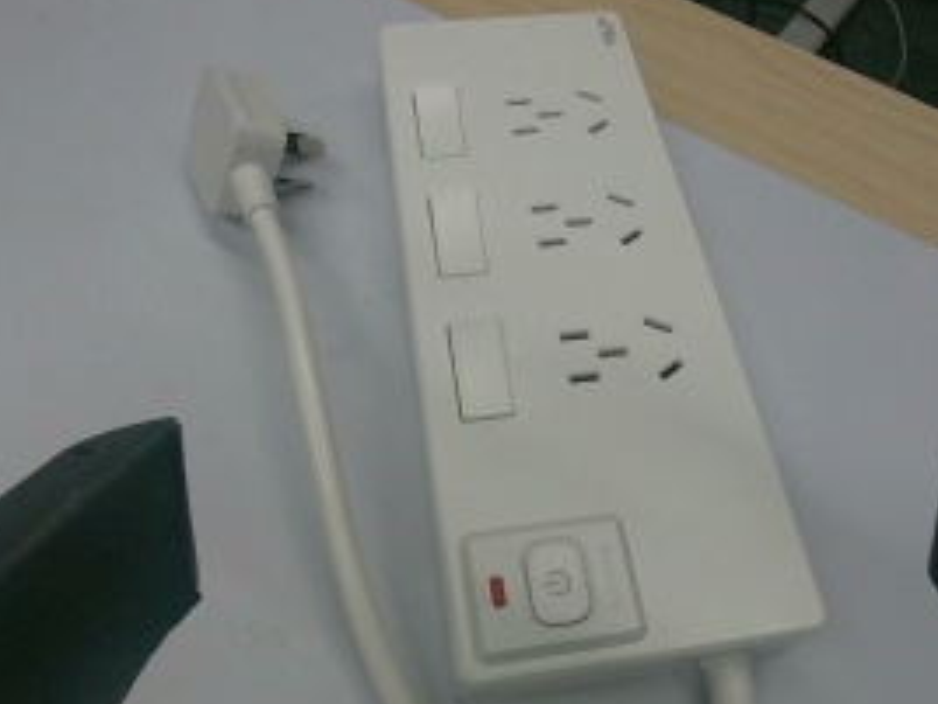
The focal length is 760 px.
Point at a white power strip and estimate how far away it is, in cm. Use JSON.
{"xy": [586, 344], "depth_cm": 20.0}
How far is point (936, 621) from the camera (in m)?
0.195
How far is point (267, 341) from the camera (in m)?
0.225
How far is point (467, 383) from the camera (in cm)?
19.3
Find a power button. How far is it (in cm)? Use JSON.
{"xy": [558, 586], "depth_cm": 16.8}
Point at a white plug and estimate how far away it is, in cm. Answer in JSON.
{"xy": [236, 141], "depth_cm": 21.6}
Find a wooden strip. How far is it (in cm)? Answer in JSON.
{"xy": [887, 134], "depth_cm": 30.6}
